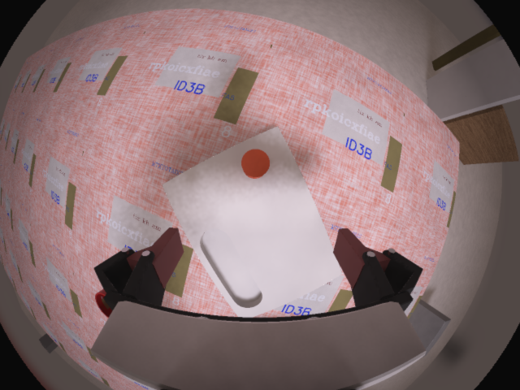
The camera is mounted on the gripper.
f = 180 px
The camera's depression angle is 86°.
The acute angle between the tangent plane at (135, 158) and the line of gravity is 90°.
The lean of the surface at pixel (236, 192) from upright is 90°.
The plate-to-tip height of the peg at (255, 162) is 2.9 cm.
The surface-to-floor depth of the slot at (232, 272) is 1.2 cm.
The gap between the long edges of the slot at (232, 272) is 3.6 cm.
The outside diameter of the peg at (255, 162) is 2.5 cm.
